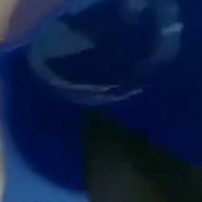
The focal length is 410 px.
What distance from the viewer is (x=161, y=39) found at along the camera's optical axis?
0.136 meters

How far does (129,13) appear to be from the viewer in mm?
133

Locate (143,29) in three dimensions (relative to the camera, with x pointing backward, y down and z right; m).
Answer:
(-0.135, -0.023, 0.013)

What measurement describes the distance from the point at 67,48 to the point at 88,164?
4.7 cm

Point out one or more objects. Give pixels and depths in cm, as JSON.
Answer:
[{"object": "dark blue cup", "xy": [138, 72], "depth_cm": 14.1}]

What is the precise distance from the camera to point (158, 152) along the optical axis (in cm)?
8.5

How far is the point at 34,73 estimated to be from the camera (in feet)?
0.435

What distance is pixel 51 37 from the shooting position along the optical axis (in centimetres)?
13.3

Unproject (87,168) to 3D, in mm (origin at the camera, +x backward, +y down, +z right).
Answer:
(-102, 16, -4)

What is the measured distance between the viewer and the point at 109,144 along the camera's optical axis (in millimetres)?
89

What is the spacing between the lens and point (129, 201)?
0.082 meters

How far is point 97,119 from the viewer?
9.9cm
